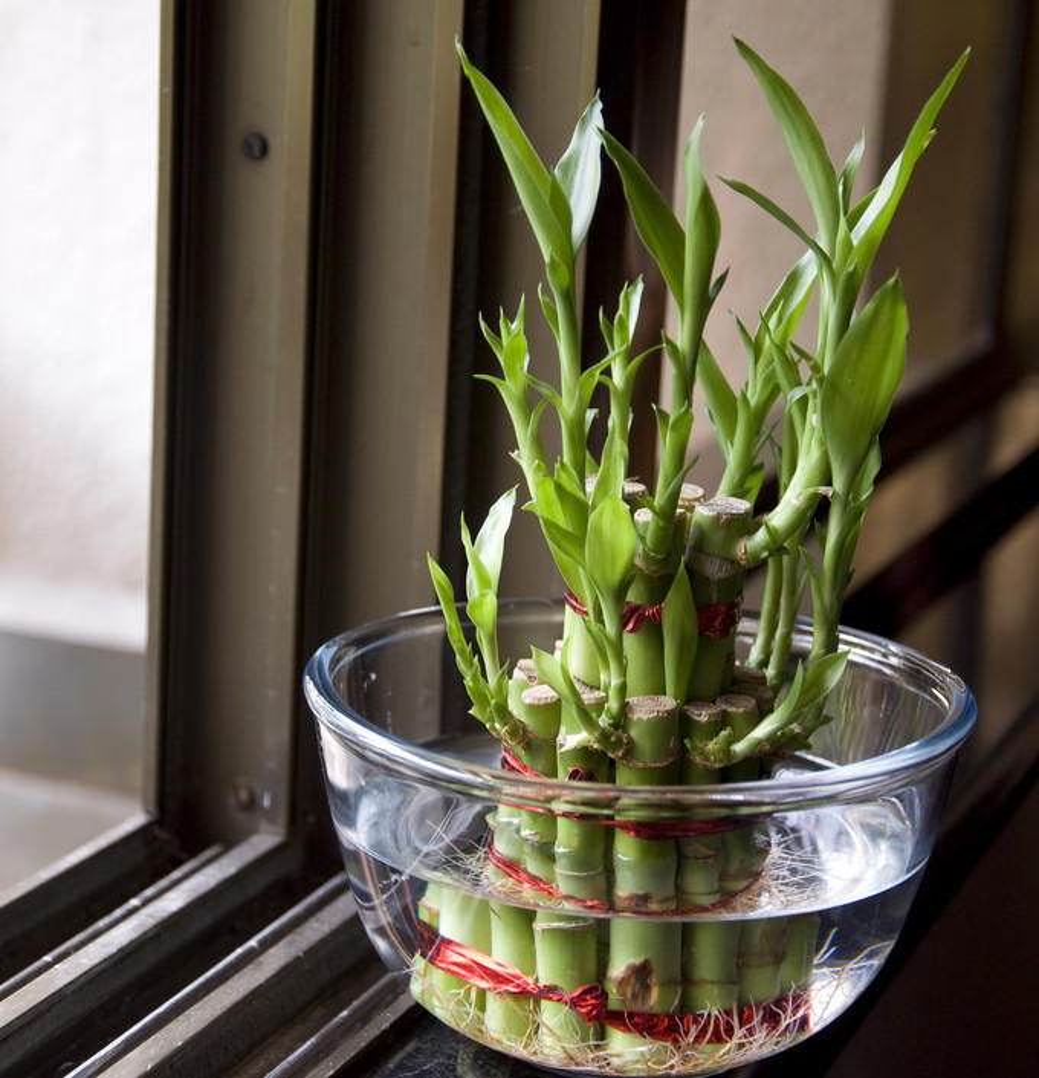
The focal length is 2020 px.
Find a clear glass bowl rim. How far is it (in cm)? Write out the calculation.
Pixel: (656, 797)
Edges: (312, 710), (958, 746)
Span in the image = sqrt((958 - 312)^2 + (746 - 710)^2) = 647 px
Real span ≈ 18.7 cm
Distance from the camera = focal length * real span / span in the image = 2020 * 18.7 / 647 = 58.4 cm
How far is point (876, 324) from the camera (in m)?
0.561
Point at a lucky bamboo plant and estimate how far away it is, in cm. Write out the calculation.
Pixel: (666, 584)
Edges: (590, 1043), (758, 57)
Span in the image = sqrt((758 - 590)^2 + (1043 - 57)^2) = 1000 px
Real span ≈ 29.4 cm
Distance from the camera = focal length * real span / span in the image = 2020 * 29.4 / 1000 = 59.4 cm
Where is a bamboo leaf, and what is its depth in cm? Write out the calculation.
Pixel: (900, 175)
Edges: (857, 269), (967, 49)
Span in the image = sqrt((967 - 857)^2 + (269 - 49)^2) = 246 px
Real span ≈ 7.0 cm
Distance from the camera = focal length * real span / span in the image = 2020 * 7.0 / 246 = 57.5 cm
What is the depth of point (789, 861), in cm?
61.0
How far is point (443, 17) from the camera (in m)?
0.765
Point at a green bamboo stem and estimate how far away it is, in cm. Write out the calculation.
Pixel: (645, 886)
Edges: (633, 1066), (651, 696)
Span in the image = sqrt((651 - 633)^2 + (1066 - 696)^2) = 370 px
Real span ≈ 10.8 cm
Distance from the camera = focal length * real span / span in the image = 2020 * 10.8 / 370 = 59.0 cm
